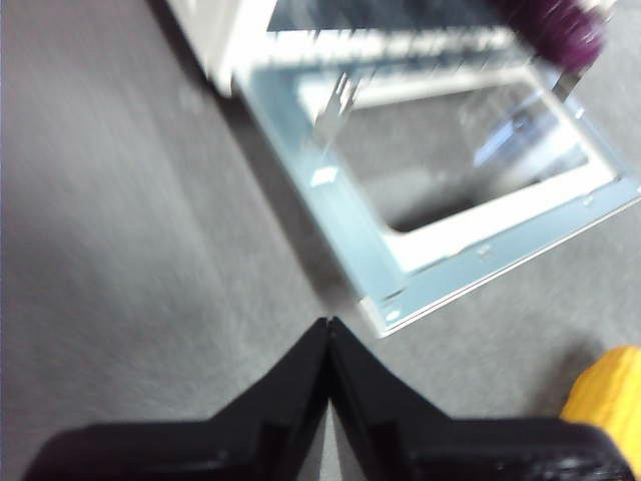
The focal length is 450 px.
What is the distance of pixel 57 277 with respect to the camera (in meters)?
0.202

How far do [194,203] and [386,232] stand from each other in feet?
0.340

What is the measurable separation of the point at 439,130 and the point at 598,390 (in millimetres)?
211

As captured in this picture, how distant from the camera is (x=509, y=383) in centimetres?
28.0

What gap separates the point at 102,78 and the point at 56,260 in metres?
0.112

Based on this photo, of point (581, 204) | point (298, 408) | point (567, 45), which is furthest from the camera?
point (581, 204)

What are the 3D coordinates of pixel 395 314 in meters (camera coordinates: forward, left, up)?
(0.209, -0.031, -0.034)

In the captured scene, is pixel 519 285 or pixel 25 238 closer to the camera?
pixel 25 238

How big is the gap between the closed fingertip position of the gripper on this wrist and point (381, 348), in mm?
137

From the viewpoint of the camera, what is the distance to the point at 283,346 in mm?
231

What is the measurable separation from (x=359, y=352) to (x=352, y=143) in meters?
0.230

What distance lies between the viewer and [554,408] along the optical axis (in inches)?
11.30

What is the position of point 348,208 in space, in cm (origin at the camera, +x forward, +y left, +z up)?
(22.8, -1.0, 1.6)

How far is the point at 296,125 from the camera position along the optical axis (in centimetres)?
24.2

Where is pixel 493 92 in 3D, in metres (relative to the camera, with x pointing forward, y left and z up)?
(0.422, -0.152, 0.137)

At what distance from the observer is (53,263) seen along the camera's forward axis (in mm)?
204

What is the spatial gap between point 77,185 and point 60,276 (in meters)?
0.048

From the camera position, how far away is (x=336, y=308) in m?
0.253

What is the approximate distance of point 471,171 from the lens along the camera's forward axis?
0.356 m

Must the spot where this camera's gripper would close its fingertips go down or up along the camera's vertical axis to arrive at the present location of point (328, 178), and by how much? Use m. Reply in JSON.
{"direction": "up", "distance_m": 0.061}

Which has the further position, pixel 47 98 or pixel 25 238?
pixel 47 98

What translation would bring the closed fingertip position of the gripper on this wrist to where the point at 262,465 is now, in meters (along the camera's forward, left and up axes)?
(-0.065, 0.009, 0.001)

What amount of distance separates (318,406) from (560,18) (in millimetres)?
290

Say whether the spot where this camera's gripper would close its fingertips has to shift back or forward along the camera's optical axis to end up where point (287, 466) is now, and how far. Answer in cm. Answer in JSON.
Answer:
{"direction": "back", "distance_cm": 5.0}

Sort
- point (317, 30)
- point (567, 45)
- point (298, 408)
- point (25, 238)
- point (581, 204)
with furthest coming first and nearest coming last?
point (581, 204), point (567, 45), point (317, 30), point (25, 238), point (298, 408)

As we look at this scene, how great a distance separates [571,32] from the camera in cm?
28.0

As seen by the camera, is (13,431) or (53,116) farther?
(53,116)
